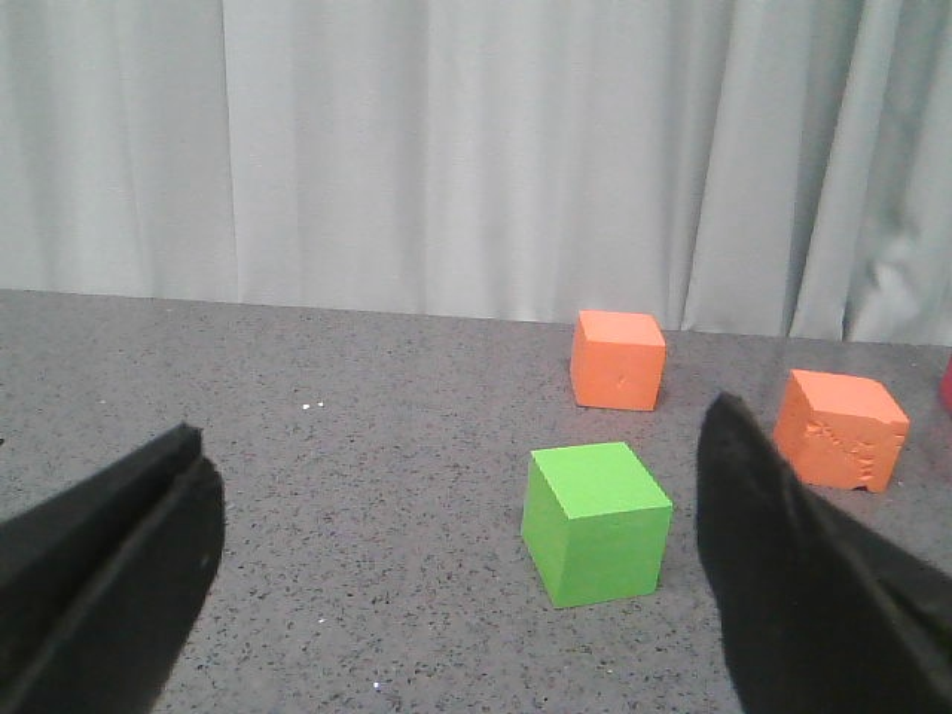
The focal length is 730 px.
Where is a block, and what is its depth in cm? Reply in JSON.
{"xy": [597, 513], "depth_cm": 37.5}
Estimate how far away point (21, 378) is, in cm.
57.2
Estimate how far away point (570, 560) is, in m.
0.38
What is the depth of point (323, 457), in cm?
50.6
